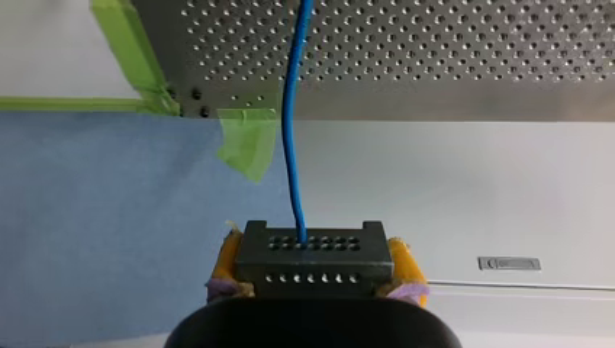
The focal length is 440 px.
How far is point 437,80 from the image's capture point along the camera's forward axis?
452 millimetres

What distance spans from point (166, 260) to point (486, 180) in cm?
66.2

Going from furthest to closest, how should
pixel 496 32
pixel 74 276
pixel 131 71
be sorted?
pixel 74 276 → pixel 131 71 → pixel 496 32

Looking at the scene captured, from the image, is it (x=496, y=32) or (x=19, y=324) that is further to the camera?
(x=19, y=324)

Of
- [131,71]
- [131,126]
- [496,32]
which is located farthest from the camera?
[131,126]

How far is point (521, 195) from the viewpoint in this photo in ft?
2.99

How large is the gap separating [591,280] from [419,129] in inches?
17.04

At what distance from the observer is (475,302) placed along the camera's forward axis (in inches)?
33.89

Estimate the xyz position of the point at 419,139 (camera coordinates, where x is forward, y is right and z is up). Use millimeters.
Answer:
(907, 230, 96)

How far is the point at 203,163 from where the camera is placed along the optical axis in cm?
69.0

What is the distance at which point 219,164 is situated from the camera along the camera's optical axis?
2.283 feet

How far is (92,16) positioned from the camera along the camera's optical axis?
420mm

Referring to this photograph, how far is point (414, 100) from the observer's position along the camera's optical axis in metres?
0.48

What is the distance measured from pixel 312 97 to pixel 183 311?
546 mm

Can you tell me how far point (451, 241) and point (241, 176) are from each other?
45.5 cm

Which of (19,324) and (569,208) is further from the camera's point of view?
(569,208)

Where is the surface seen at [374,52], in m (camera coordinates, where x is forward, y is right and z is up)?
(0.427, 0.064, 0.130)

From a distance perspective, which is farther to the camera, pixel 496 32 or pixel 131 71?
pixel 131 71

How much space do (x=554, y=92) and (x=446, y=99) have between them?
10.7 cm

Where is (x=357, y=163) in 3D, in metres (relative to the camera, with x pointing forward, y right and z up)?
(0.879, 0.097, 0.047)

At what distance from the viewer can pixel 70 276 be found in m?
0.78

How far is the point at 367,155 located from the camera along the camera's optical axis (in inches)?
34.47

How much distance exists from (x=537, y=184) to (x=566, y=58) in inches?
22.24
